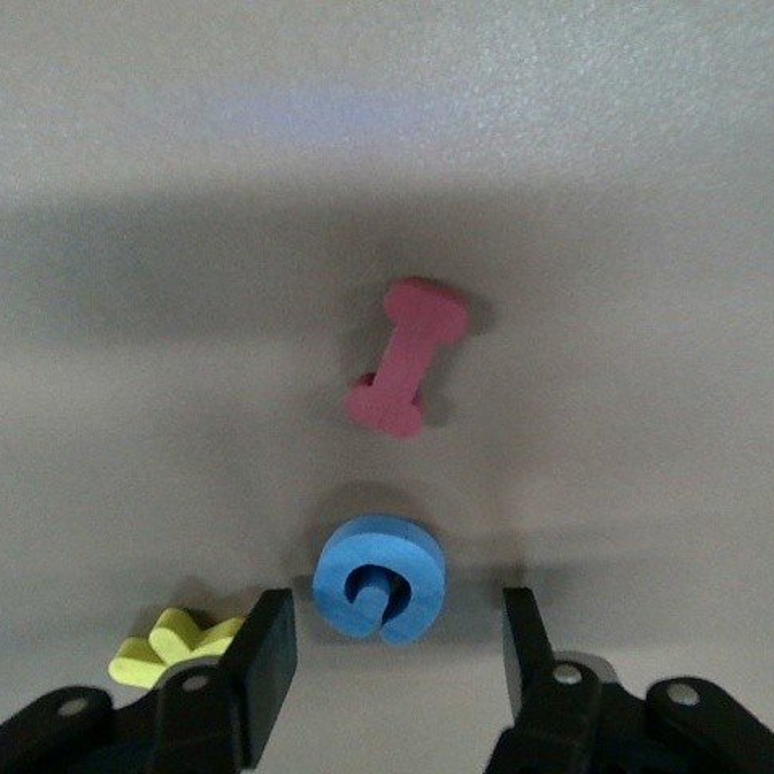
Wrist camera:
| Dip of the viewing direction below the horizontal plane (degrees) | 70 |
